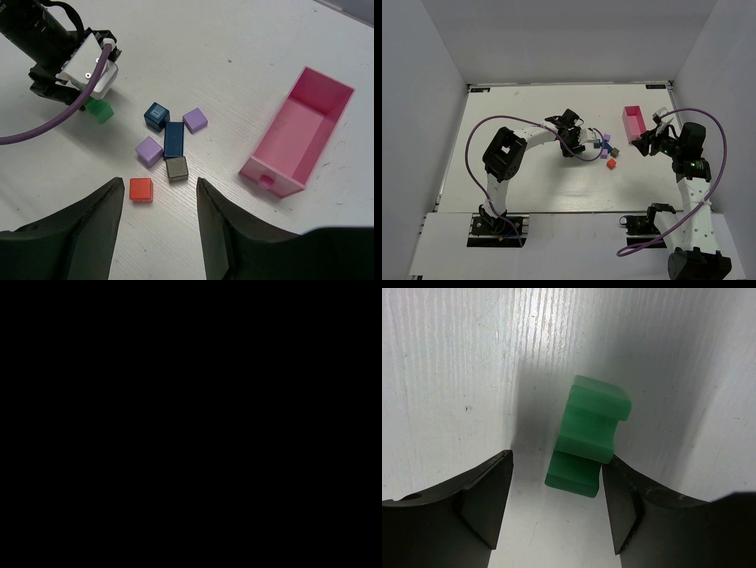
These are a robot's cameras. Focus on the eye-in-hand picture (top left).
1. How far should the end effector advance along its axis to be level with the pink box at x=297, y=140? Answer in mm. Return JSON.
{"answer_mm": 185}
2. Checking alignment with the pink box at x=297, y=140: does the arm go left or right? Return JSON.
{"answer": "right"}
